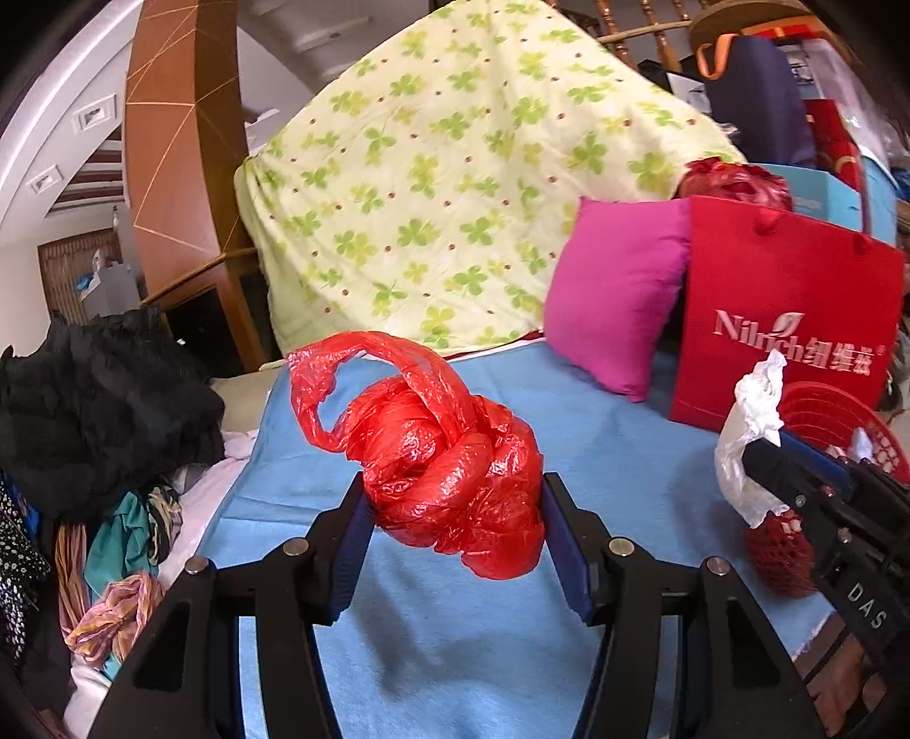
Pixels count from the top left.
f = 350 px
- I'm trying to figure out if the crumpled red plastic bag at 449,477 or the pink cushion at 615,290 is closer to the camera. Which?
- the crumpled red plastic bag
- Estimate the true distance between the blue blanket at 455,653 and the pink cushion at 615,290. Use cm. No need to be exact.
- 57cm
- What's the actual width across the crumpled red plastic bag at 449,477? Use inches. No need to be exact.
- 2in
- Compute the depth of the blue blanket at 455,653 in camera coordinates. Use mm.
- 250mm
